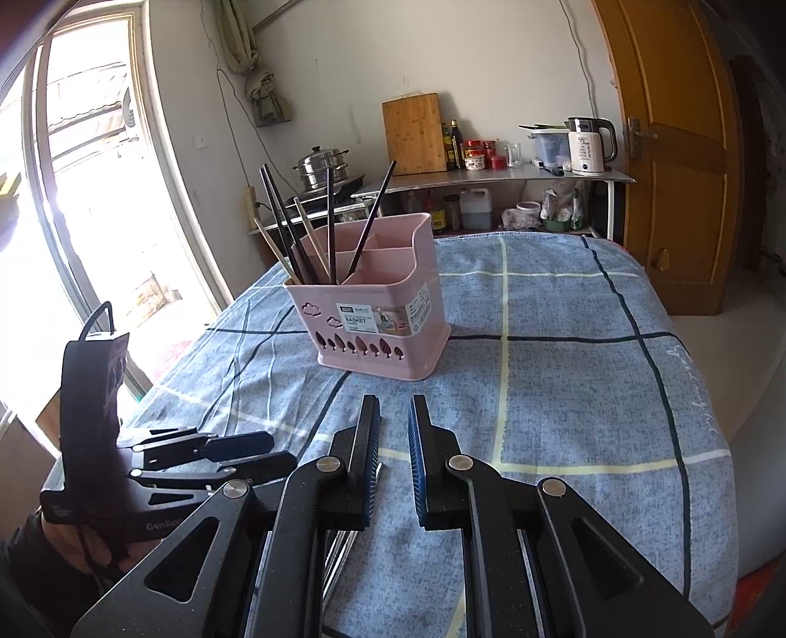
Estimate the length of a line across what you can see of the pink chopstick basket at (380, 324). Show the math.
Actual span: about 17.5 cm
Edges: (351, 221), (379, 375)
Span in the image = sqrt((379 - 351)^2 + (375 - 221)^2) = 157 px
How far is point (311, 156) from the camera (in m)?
1.269
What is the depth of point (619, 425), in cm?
18.6
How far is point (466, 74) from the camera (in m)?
1.071
